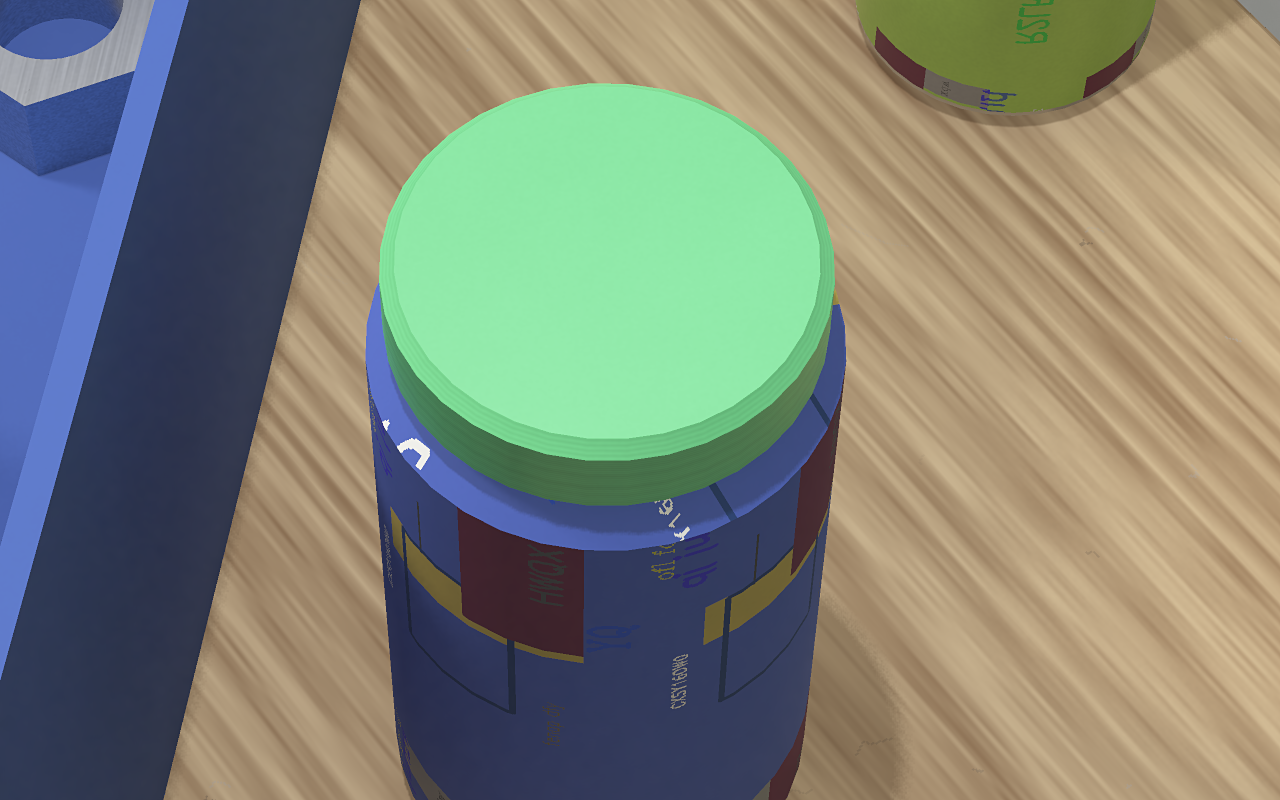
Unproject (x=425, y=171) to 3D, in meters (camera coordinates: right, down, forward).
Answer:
(-0.028, -0.030, 0.502)

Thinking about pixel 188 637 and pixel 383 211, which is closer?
pixel 188 637

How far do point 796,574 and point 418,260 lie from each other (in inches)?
2.90

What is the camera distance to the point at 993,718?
2.006 feet

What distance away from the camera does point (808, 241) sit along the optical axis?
497mm

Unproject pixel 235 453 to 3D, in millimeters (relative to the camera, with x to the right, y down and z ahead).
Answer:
(-65, 9, 623)

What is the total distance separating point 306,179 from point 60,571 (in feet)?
0.538

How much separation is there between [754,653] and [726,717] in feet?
0.048

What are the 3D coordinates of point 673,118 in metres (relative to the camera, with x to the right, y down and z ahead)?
(0.004, -0.037, 0.507)

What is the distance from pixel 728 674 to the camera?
535 millimetres

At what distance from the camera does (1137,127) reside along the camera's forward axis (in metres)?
0.674

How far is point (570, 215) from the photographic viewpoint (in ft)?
1.636

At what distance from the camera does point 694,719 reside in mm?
541

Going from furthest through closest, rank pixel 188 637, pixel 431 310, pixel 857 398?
pixel 857 398, pixel 188 637, pixel 431 310

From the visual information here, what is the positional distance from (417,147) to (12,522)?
194 millimetres

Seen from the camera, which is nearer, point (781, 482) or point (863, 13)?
point (781, 482)

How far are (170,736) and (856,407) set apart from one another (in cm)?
12.8

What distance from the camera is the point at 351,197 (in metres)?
0.663

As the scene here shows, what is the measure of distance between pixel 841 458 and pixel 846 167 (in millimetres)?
59

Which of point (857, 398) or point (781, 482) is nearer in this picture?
point (781, 482)

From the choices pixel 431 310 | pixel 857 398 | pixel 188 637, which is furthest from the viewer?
pixel 857 398

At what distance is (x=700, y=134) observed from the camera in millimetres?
506

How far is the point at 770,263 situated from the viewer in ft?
1.624
